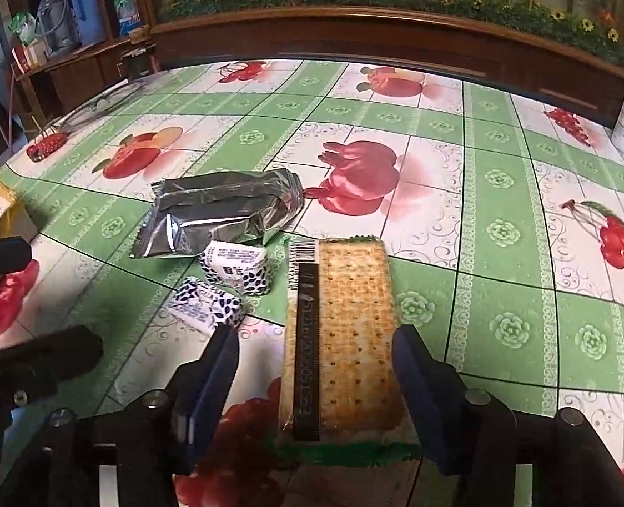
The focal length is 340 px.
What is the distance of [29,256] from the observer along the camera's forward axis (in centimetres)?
13.6

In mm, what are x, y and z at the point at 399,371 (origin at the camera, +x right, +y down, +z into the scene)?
(28, 38, 101)

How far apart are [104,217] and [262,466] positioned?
20.3cm

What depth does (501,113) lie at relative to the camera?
0.291m

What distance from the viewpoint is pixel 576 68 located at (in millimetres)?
692

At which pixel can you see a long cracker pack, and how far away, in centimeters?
(344,323), 13.4 centimeters

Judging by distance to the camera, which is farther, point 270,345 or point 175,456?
point 270,345

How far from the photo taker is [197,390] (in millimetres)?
79

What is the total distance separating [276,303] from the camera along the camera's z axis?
0.539 feet

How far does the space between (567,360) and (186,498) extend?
0.595ft

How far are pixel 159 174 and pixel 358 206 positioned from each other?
16.1cm

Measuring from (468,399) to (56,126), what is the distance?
0.525 m

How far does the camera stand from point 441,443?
2.55 inches

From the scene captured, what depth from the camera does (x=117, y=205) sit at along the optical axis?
22.9cm

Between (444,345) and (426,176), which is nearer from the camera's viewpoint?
(444,345)

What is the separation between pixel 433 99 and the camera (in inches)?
12.23

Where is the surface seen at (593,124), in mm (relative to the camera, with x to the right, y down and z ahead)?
(352, -158, 294)
